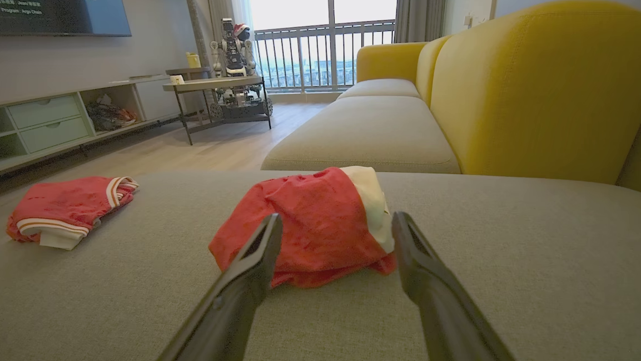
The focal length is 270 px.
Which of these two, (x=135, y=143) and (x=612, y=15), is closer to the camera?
(x=612, y=15)

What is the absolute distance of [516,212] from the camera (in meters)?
0.359

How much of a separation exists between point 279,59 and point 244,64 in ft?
4.390

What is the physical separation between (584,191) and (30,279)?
805mm

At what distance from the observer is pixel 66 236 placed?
0.365 metres

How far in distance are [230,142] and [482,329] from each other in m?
2.401

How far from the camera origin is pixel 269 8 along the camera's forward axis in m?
4.033

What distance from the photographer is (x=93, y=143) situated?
251.5 centimetres

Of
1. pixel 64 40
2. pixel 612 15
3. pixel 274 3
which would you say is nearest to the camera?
pixel 612 15

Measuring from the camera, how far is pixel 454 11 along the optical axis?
2650 mm

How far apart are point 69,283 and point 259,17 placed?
15.040 ft

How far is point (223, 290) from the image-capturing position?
0.074 metres

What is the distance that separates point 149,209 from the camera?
453 millimetres

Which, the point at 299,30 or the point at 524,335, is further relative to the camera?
the point at 299,30

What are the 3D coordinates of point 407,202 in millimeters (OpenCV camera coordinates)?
(127, 33, 396)

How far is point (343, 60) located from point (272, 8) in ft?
4.104

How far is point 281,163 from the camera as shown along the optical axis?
2.595 feet

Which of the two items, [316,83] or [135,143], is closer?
[135,143]

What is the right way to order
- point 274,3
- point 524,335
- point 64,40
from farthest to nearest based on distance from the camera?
point 274,3 → point 64,40 → point 524,335

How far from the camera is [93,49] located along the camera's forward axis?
8.003 ft

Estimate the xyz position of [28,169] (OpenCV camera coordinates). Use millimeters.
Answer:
(-2147, -84, 2019)

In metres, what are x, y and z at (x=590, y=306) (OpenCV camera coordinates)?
(0.243, 0.113, 0.220)

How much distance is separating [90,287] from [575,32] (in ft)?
2.817
